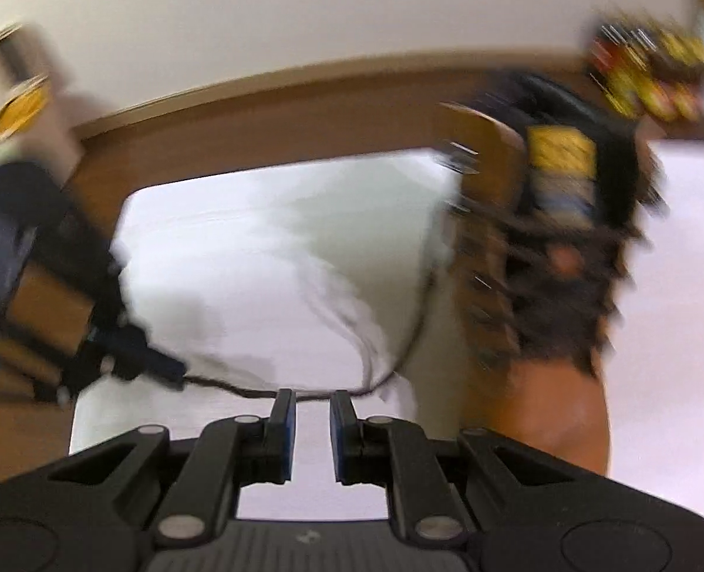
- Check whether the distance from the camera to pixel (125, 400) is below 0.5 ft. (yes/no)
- no
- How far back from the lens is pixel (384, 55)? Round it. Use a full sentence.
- In camera coordinates, pixel (384, 55) has a depth of 5 ft.
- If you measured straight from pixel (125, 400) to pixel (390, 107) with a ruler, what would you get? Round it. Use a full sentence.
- Pixel (390, 107) lies at a distance from pixel (125, 400) of about 5 ft.
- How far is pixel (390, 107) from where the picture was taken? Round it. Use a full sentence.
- In this image, the depth of pixel (390, 107) is roughly 5 ft.
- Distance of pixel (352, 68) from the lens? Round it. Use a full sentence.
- The depth of pixel (352, 68) is 5 ft.
